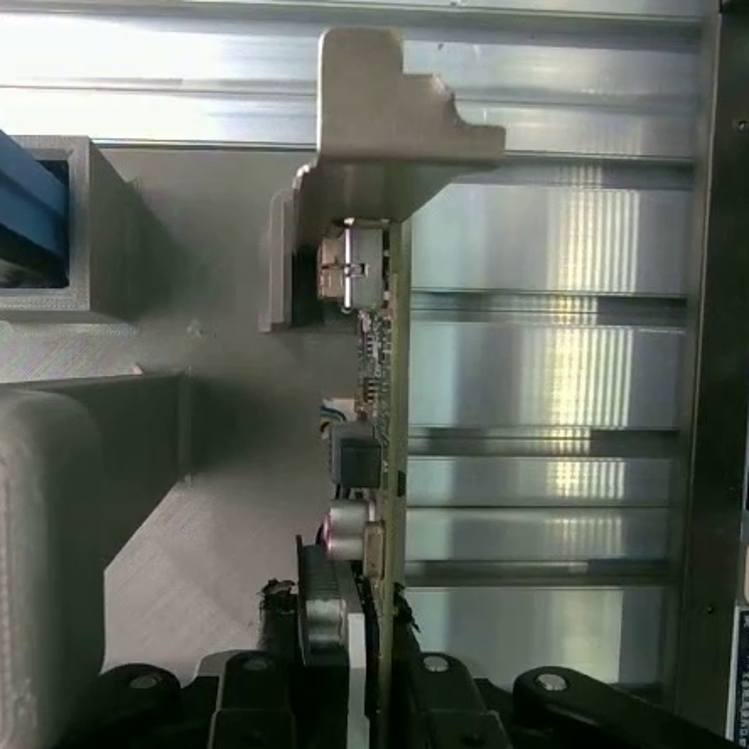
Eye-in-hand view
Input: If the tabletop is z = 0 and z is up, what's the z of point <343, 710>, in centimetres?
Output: 8.1 cm
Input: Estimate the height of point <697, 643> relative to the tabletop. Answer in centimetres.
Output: 1.6 cm
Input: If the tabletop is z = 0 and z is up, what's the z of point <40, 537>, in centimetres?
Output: 14.0 cm
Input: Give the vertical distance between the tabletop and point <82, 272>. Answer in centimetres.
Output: 4.0 cm
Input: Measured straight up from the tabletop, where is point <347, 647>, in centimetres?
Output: 7.9 cm
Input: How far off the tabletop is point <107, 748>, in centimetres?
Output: 10.2 cm
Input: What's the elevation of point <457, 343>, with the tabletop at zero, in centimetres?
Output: 0.0 cm
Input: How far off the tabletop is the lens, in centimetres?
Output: 19.0 cm
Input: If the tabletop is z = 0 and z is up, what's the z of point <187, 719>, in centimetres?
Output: 9.5 cm
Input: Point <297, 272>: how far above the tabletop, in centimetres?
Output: 3.8 cm
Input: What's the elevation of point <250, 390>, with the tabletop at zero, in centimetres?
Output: 0.0 cm
